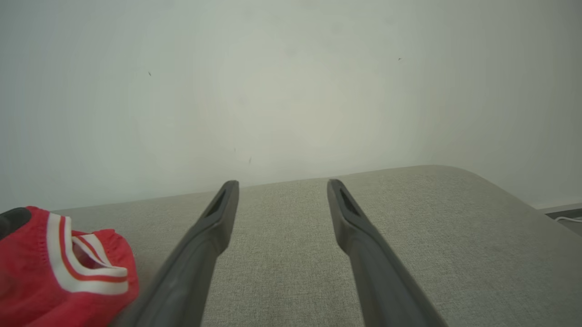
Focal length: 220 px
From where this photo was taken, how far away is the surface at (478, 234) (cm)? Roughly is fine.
About 25 cm.
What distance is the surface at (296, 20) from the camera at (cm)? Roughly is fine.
About 44 cm.
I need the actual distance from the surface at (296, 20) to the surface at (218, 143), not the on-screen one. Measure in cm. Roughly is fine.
About 32 cm.
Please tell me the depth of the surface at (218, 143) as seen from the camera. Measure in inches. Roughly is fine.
About 21 in.
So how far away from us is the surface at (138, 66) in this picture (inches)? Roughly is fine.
About 19 in.
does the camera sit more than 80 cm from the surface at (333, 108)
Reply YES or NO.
NO.
